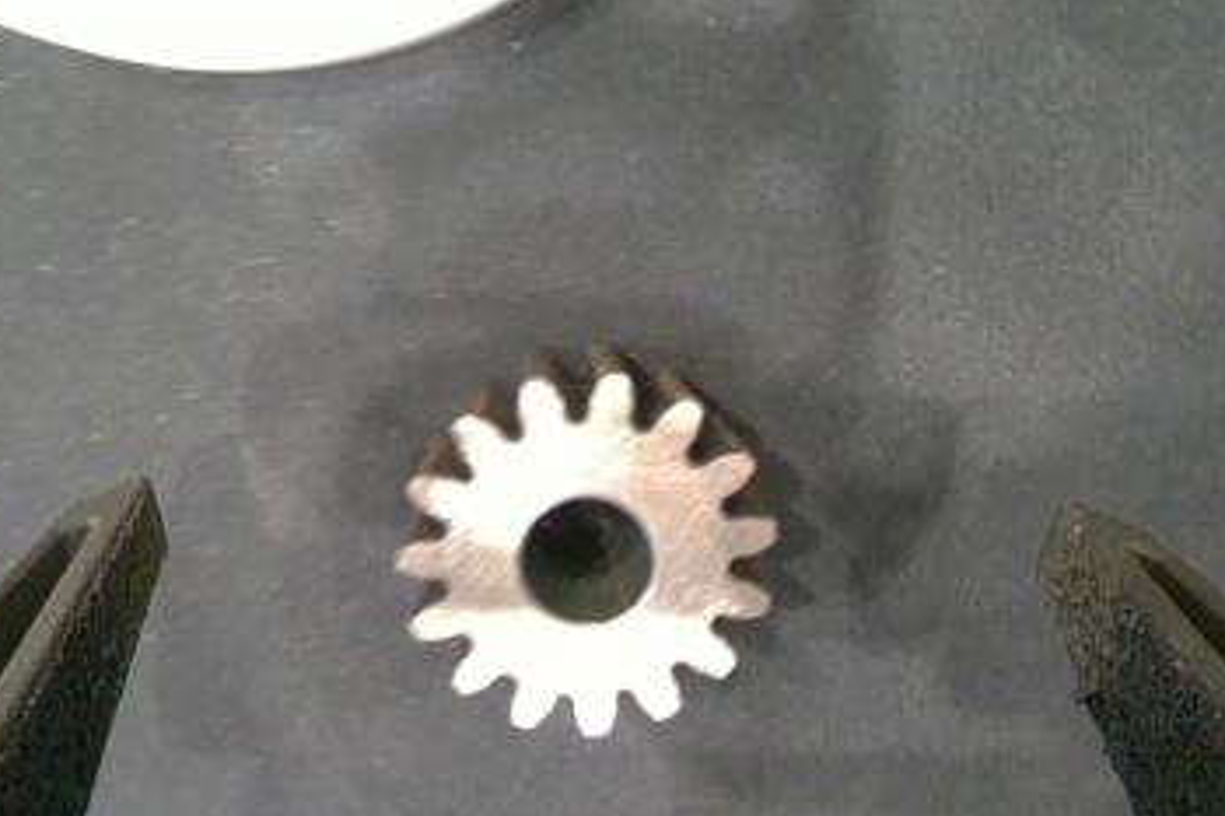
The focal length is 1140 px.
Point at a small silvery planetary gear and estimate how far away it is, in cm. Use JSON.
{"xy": [551, 593], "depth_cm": 13.3}
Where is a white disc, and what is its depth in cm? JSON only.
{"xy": [176, 1], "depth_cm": 12.6}
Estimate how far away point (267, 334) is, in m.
0.14
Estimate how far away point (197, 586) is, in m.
0.15
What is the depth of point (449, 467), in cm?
13.3
